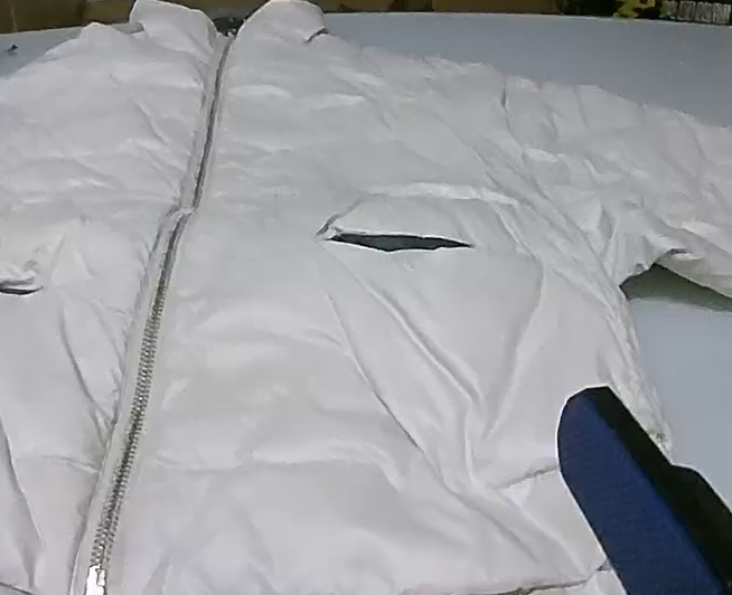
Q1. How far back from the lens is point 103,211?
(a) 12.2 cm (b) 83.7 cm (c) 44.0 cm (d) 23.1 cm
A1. c

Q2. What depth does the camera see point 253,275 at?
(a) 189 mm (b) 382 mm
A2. b

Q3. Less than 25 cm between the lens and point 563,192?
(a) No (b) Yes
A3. a

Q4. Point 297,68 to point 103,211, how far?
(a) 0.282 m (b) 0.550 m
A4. a

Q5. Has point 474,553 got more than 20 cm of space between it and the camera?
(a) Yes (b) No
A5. a

